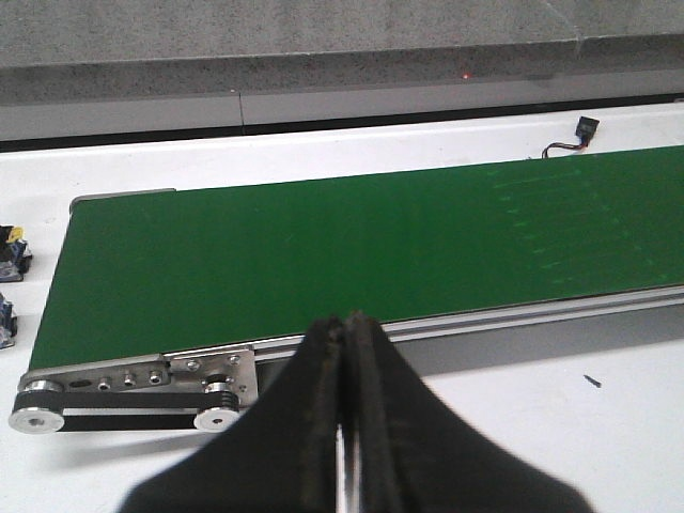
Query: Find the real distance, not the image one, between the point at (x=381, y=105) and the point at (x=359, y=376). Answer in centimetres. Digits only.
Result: 54.2
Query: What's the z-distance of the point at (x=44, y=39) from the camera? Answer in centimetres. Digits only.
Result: 53.3
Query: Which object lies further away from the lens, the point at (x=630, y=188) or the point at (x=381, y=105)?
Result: point at (x=381, y=105)
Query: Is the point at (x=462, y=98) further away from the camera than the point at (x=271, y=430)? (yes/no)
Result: Yes.
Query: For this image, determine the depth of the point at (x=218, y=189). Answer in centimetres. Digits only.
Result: 41.8
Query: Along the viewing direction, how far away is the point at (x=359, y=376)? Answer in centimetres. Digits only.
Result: 9.1
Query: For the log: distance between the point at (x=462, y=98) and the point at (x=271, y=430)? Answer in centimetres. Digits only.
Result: 59.6
